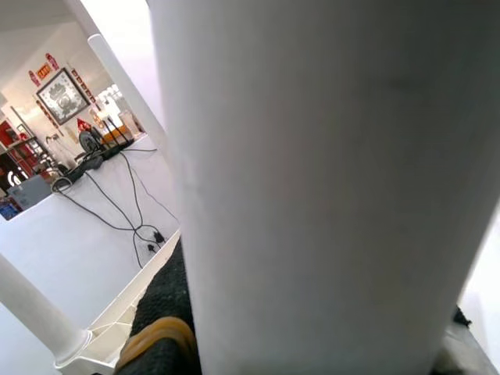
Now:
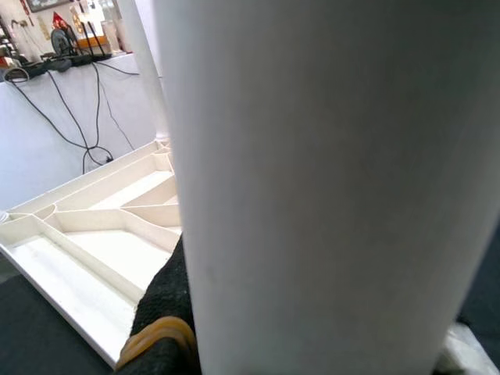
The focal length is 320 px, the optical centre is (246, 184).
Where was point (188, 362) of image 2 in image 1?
on the gripper
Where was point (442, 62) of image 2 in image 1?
out of view
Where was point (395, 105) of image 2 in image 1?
out of view
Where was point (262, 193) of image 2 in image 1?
out of view
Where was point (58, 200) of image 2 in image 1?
[131, 295]
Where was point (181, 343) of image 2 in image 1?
on the gripper
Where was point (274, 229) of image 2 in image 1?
out of view
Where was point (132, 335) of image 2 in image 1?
on the gripper
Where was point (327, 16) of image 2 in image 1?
out of view
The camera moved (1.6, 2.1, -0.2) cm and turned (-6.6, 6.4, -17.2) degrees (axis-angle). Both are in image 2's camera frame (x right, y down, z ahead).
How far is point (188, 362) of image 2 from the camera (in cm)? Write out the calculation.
Same point in image 1: it moves with the camera, so can't triangulate
Depth by eye ≈ 6.5 cm
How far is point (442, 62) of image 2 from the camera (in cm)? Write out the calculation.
Same point in image 1: out of view, so can't triangulate
Depth by eye ≈ 3.9 cm
